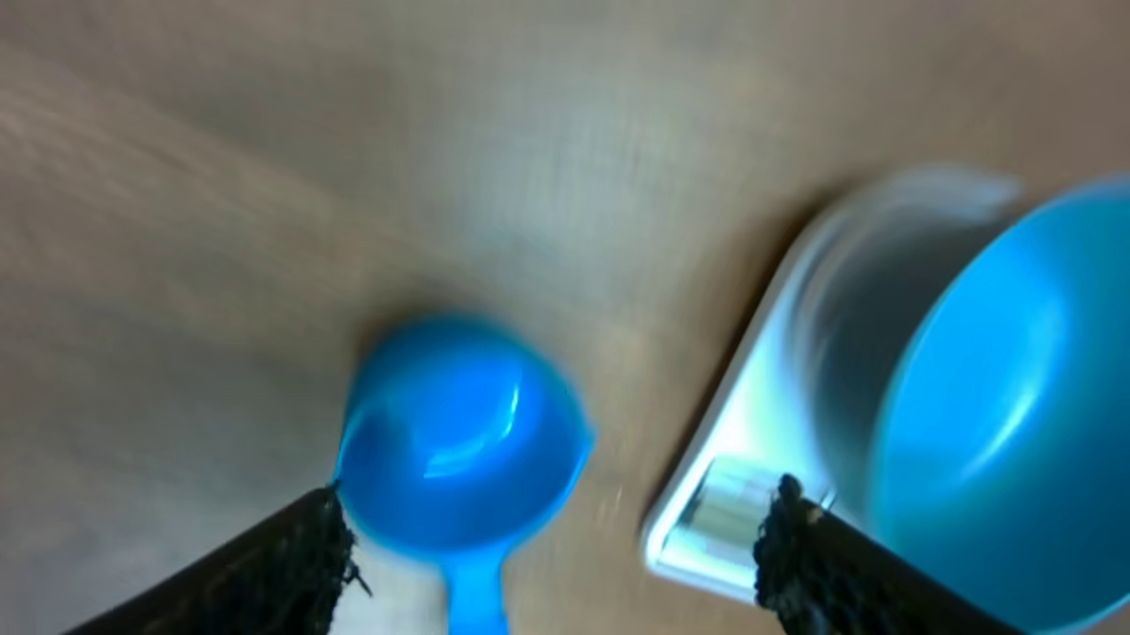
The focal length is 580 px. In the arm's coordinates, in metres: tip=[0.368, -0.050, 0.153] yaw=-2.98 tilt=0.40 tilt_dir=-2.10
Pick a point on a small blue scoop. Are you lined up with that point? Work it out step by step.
Small blue scoop: pixel (468, 438)
Where the gripper would land: (470, 347)
Error right in the picture ≈ 0.000 m
Error up in the picture ≈ -0.039 m
Picture right, in the arm's axes = (cos(yaw), sin(yaw)) = (cos(-2.98), sin(-2.98)) = (-0.987, -0.161)
Picture up, in the arm's axes = (-sin(yaw), cos(yaw)) = (0.161, -0.987)
Move = error right × picture right + error up × picture up = 0.000 × (-0.987, -0.161) + (-0.039) × (0.161, -0.987) = (-0.006, 0.038) m
New position = tip + move = (0.368, -0.050) + (-0.006, 0.038) = (0.362, -0.012) m
Length of the move = √((-0.006)² + 0.038²) = 0.038 m
Lined up (within 0.02 m)? 0.038 ≥ 0.02, so no
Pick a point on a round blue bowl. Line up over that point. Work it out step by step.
Round blue bowl: pixel (998, 510)
Where the gripper would land: (470, 347)
Error right in the picture ≈ 0.239 m
Error up in the picture ≈ -0.080 m
Picture right, in the arm's axes = (cos(yaw), sin(yaw)) = (cos(-2.98), sin(-2.98)) = (-0.987, -0.161)
Picture up, in the arm's axes = (-sin(yaw), cos(yaw)) = (0.161, -0.987)
Move = error right × picture right + error up × picture up = 0.239 × (-0.987, -0.161) + (-0.080) × (0.161, -0.987) = (-0.249, 0.040) m
New position = tip + move = (0.368, -0.050) + (-0.249, 0.040) = (0.119, -0.010) m
Length of the move = √((-0.249)² + 0.040²) = 0.252 m
Lined up before the move (within 0.02 m)? 0.252 ≥ 0.02, so no
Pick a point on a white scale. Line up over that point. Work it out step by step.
White scale: pixel (940, 201)
Where the gripper would land: (470, 347)
Error right in the picture ≈ 0.239 m
Error up in the picture ≈ 0.064 m
Picture right, in the arm's axes = (cos(yaw), sin(yaw)) = (cos(-2.98), sin(-2.98)) = (-0.987, -0.161)
Picture up, in the arm's axes = (-sin(yaw), cos(yaw)) = (0.161, -0.987)
Move = error right × picture right + error up × picture up = 0.239 × (-0.987, -0.161) + 0.064 × (0.161, -0.987) = (-0.226, -0.102) m
New position = tip + move = (0.368, -0.050) + (-0.226, -0.102) = (0.142, -0.152) m
Length of the move = √((-0.226)² + (-0.102)²) = 0.248 m
Lined up before the move (within 0.02 m)? 0.248 ≥ 0.02, so no
